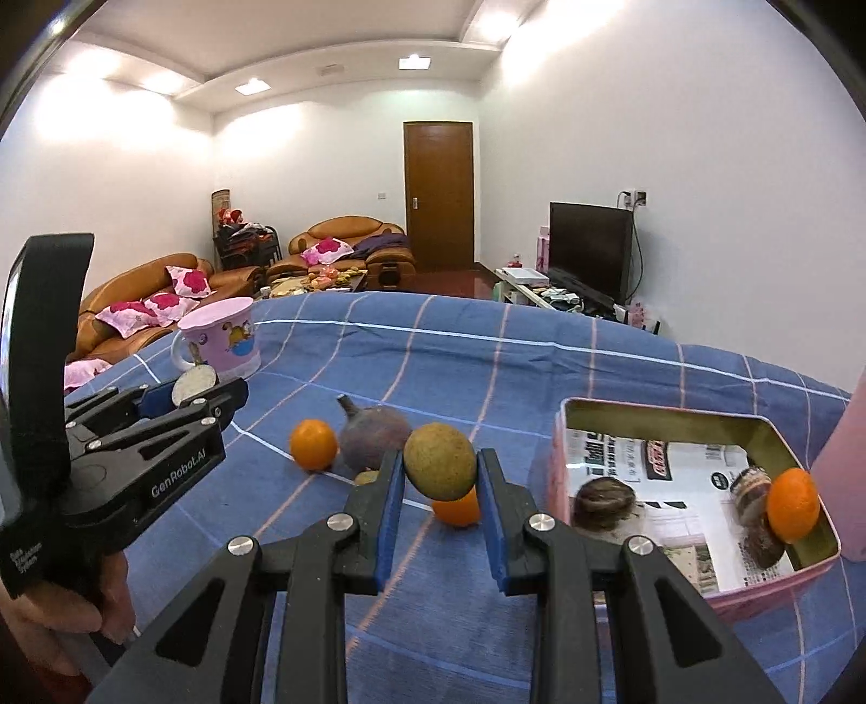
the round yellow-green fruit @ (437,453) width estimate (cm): 2.5
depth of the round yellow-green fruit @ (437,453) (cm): 11.0
